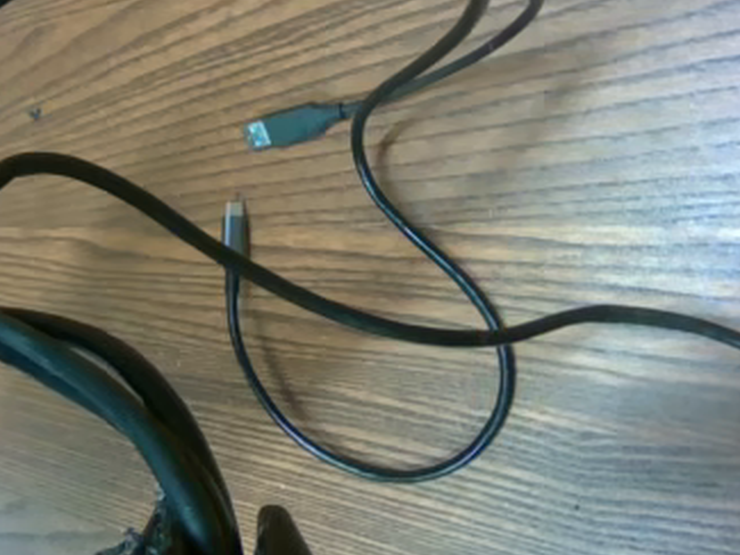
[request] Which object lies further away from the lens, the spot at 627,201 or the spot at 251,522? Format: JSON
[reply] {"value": "spot at 251,522"}
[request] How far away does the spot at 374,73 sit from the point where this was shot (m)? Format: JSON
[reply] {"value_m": 0.309}
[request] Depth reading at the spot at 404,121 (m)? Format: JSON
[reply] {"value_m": 0.304}
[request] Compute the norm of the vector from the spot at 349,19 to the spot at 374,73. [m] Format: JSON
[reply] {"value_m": 0.028}
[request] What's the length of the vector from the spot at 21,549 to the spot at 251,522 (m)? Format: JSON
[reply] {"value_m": 0.181}
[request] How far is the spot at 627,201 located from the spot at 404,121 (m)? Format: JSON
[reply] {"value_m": 0.089}
